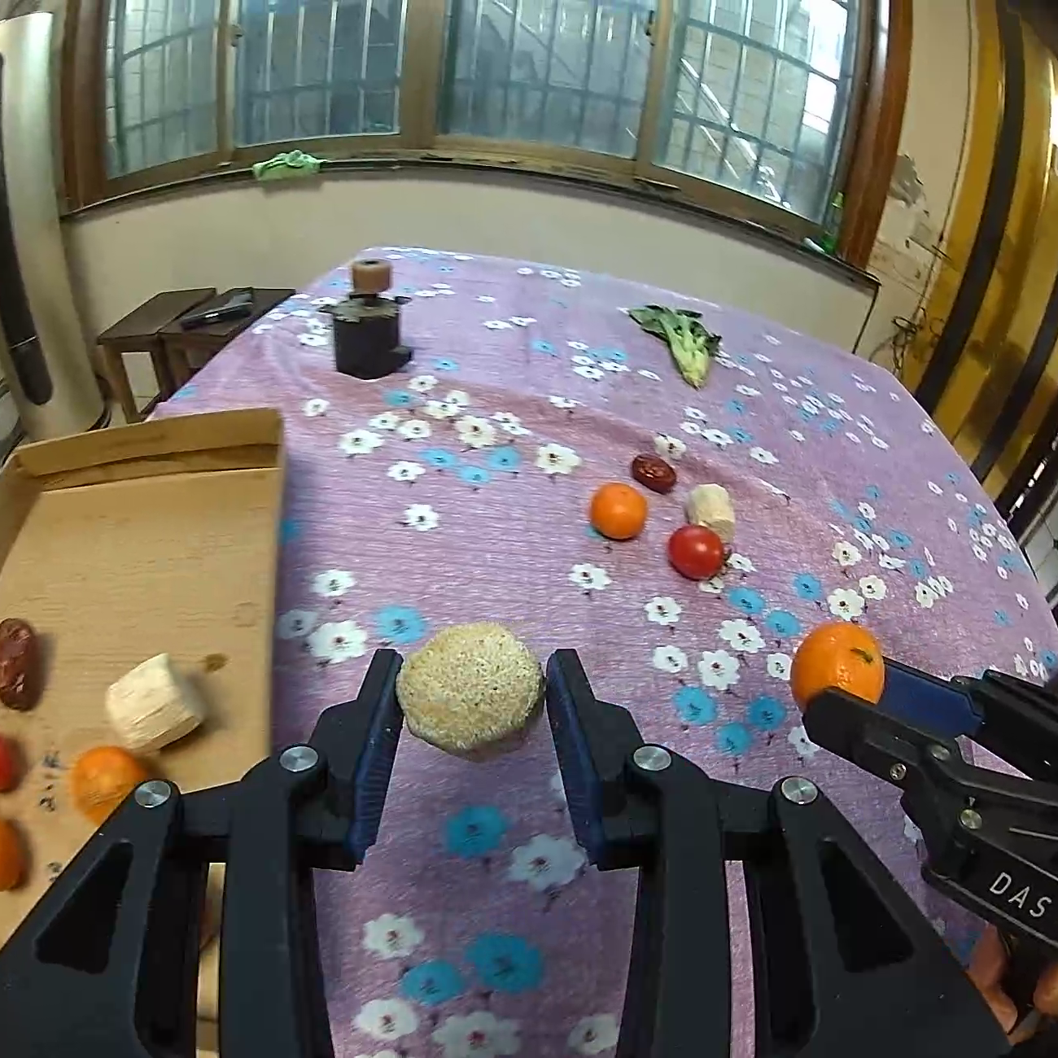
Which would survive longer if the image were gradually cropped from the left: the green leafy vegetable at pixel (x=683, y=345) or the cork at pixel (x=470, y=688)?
The green leafy vegetable.

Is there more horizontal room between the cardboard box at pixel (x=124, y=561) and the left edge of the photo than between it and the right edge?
No.

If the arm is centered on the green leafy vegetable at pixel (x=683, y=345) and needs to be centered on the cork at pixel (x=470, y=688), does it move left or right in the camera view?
Left.

